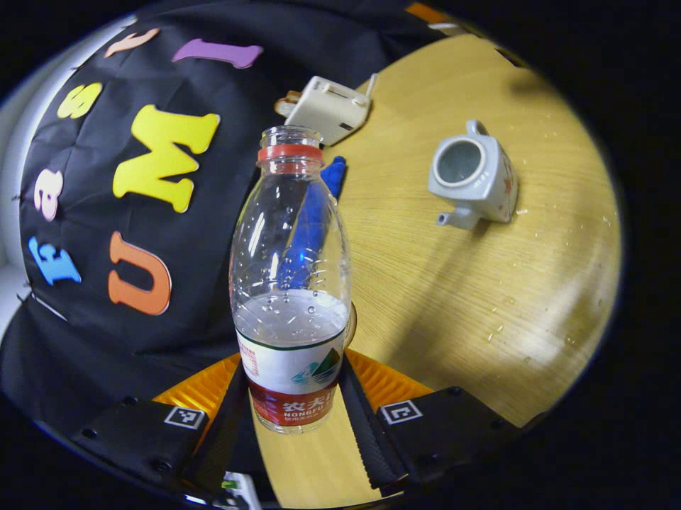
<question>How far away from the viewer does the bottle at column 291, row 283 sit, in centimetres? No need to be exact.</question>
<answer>About 9 centimetres.</answer>
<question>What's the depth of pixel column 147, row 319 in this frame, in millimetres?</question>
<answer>About 559 millimetres.</answer>
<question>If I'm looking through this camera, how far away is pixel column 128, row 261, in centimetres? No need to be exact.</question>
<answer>About 49 centimetres.</answer>
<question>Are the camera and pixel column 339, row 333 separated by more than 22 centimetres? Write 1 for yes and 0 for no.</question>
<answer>0</answer>
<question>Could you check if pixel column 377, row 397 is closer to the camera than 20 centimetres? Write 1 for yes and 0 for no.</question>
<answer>1</answer>
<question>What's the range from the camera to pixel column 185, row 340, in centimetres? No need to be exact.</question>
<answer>About 63 centimetres.</answer>
